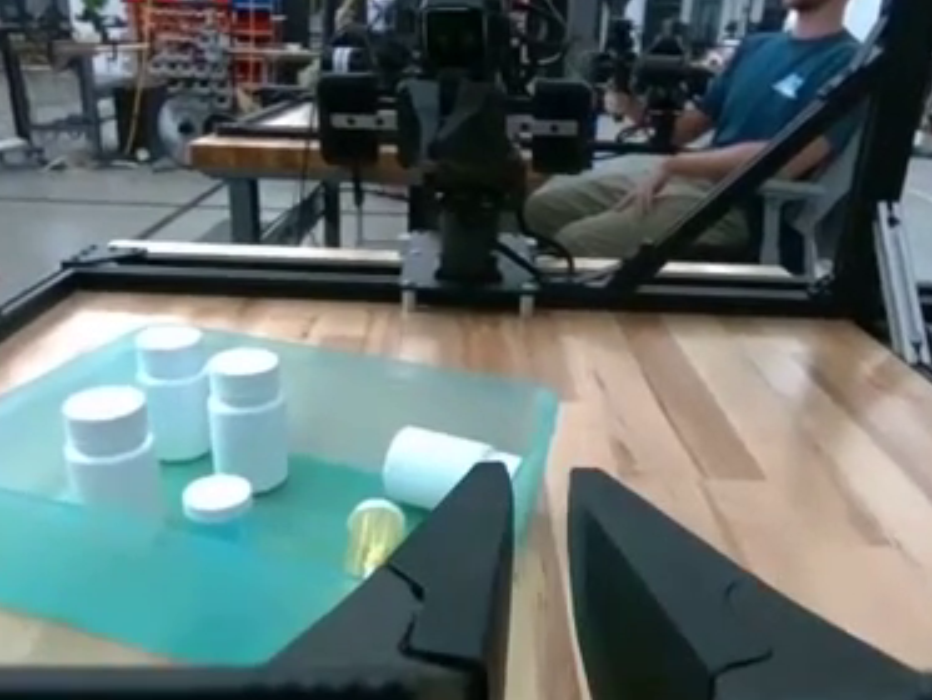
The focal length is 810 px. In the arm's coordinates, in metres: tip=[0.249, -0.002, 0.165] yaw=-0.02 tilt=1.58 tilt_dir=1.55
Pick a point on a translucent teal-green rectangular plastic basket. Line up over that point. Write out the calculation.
Translucent teal-green rectangular plastic basket: pixel (68, 568)
Going straight down, the gripper lands: below the image
Gap right in the image ≈ -0.173 m
Gap up in the image ≈ 0.188 m
Image right, in the arm's axes = (cos(yaw), sin(yaw)) = (cos(-0.02), sin(-0.02)) = (1.000, -0.020)
Image up, in the arm's axes = (-sin(yaw), cos(yaw)) = (0.020, 1.000)
Move = gap right × image right + gap up × image up = -0.173 × (1.000, -0.020) + 0.188 × (0.020, 1.000) = (-0.169, 0.191) m
New position = tip + move = (0.249, -0.002) + (-0.169, 0.191) = (0.080, 0.189) m
Distance to move = √((-0.169)² + 0.191²) = 0.255 m
Lined up before moving (within 0.02 m)? 0.255 ≥ 0.02, so no
